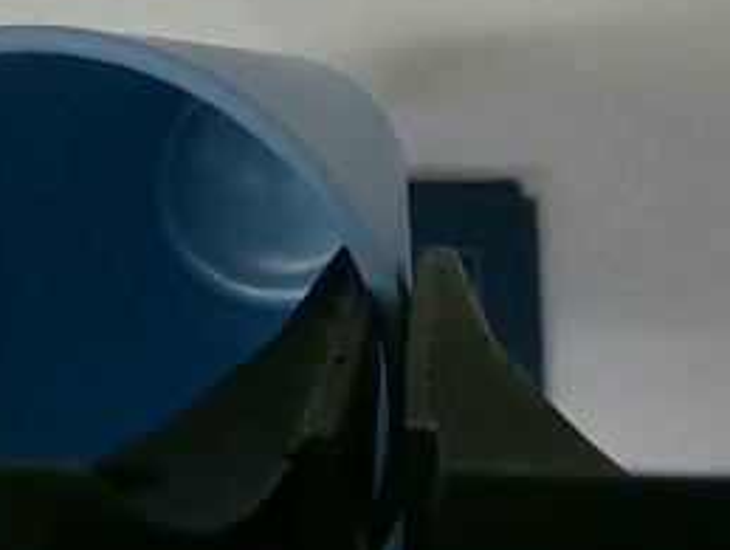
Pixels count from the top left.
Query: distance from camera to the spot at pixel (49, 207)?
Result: approx. 0.192 meters
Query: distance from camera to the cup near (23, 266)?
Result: approx. 0.188 meters
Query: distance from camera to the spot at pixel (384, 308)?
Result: approx. 0.122 meters
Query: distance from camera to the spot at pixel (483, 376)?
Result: approx. 0.099 meters
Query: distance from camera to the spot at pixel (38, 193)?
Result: approx. 0.189 meters
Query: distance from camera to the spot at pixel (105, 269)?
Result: approx. 0.205 meters
